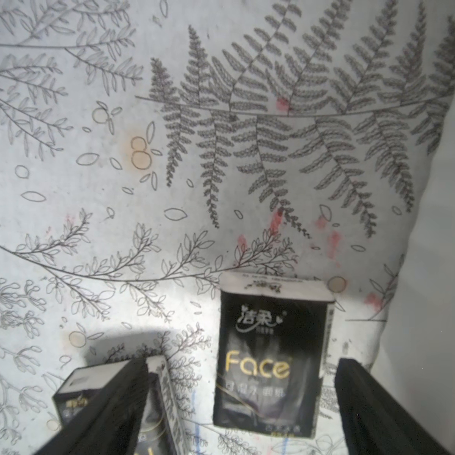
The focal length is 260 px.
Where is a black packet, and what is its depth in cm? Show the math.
Pixel: (276, 313)
Endpoints: (218, 349), (325, 362)
Size in the image = sqrt((325 - 218)^2 + (362 - 349)^2) = 108 px
Actual size: about 4.4 cm
Distance from the camera = focal length * actual size / size in the image = 260 * 4.4 / 108 = 10.6 cm
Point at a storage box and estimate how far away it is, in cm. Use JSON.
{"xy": [163, 440], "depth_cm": 11.7}
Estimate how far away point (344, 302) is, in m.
0.124
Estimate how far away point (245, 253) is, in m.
0.121
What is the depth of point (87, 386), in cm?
11.5
